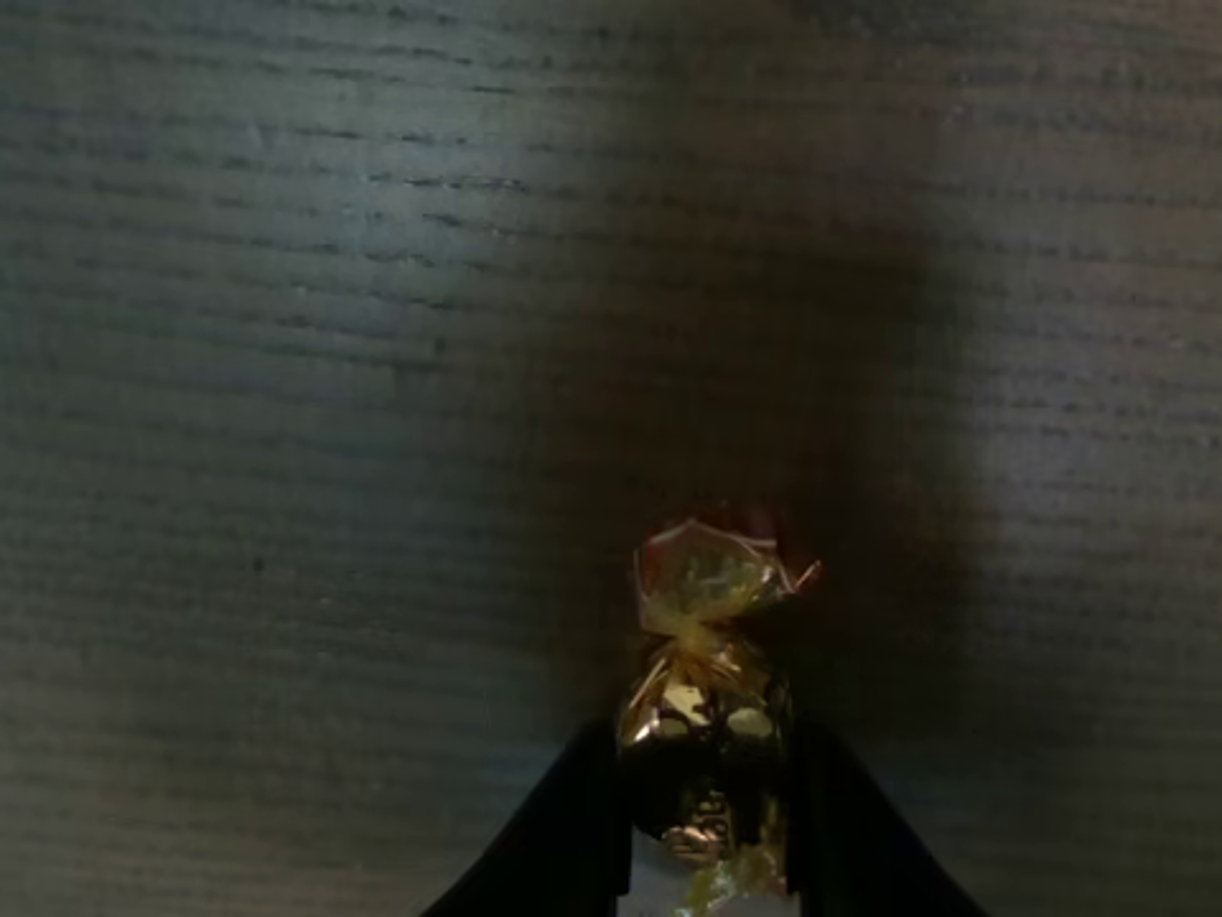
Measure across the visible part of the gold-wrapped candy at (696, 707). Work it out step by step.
Physical size ≈ 1.7 cm
Endpoints: (627, 700), (789, 718)
Size in the image = sqrt((789 - 627)^2 + (718 - 700)^2) = 163 px
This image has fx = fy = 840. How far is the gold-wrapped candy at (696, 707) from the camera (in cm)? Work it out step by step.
Distance = focal length * physical size / size in the image = 840 * 1.7 / 163 = 8.8 cm
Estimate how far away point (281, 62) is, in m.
0.079
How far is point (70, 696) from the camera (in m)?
0.099
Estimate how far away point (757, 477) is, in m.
0.092
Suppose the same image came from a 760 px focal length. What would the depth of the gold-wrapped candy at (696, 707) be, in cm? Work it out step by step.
Distance = focal length * physical size / size in the image = 760 * 1.7 / 163 = 7.9 cm
